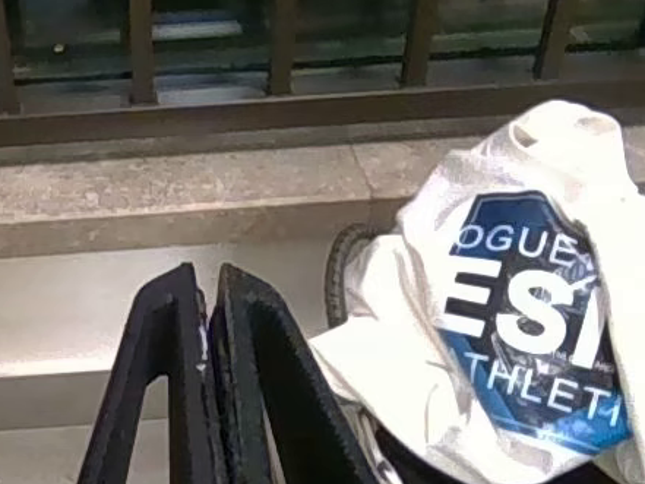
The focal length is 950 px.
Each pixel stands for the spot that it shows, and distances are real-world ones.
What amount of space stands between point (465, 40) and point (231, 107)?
24.2cm

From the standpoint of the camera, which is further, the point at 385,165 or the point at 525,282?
the point at 385,165

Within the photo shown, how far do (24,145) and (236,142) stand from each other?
20.3 centimetres

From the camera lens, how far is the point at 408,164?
0.941 m

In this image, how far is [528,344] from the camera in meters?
0.561

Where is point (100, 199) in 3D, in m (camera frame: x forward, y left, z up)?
(0.856, 0.204, 0.040)

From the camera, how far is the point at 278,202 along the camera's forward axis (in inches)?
34.62

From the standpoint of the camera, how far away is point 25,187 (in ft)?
2.821

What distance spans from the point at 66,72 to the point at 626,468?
604 mm

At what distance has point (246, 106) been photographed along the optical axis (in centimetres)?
91.0

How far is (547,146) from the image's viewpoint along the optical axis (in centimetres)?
67.3

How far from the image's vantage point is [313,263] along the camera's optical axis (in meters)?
0.944

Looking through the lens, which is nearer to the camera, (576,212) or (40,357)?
(576,212)

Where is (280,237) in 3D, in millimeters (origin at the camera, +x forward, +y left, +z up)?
(892, 43, 4)

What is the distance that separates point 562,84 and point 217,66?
0.325 meters

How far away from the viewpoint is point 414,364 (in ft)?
1.885

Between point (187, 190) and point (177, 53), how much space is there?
0.444 ft

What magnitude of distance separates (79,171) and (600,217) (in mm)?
489

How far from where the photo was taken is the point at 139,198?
0.865 meters

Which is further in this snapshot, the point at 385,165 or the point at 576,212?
the point at 385,165

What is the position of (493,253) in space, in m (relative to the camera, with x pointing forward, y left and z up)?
(0.584, -0.094, -0.008)
